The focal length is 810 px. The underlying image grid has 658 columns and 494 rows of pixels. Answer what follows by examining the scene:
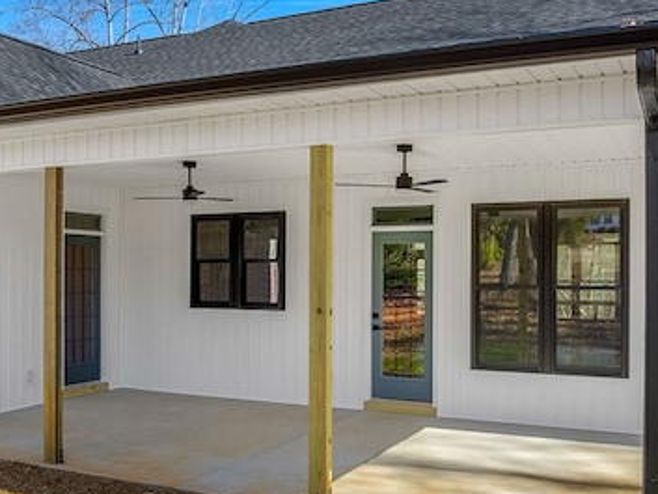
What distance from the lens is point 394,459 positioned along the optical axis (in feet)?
20.3

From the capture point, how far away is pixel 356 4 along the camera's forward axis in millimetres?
11542

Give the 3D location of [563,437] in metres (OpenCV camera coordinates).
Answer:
(2.04, 1.66, 7.02)

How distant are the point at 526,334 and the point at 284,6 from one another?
18650 millimetres

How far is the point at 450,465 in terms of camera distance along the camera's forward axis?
6.04 m

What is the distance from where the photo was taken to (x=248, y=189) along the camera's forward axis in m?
9.12

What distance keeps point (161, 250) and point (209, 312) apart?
1005mm

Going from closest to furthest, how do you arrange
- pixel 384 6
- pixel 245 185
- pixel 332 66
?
1. pixel 332 66
2. pixel 245 185
3. pixel 384 6

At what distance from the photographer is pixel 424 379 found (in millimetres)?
8155

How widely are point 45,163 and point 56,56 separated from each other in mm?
6157

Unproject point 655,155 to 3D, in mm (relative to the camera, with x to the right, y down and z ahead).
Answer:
(1621, -452, 4073)

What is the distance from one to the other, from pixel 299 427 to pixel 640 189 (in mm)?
3745

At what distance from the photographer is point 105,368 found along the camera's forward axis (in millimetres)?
9593

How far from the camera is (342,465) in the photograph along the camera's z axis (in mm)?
6019

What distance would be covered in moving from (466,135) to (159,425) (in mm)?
4377

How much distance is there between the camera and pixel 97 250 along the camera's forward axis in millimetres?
9580

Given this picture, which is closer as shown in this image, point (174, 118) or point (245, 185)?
point (174, 118)

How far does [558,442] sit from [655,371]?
291cm

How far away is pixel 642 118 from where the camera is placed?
4165 mm

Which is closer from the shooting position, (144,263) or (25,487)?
(25,487)

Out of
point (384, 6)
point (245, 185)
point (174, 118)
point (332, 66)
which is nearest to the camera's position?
point (332, 66)

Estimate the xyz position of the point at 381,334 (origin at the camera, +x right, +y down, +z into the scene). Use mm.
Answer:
(540, 914, 8384)

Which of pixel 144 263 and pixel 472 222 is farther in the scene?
pixel 144 263
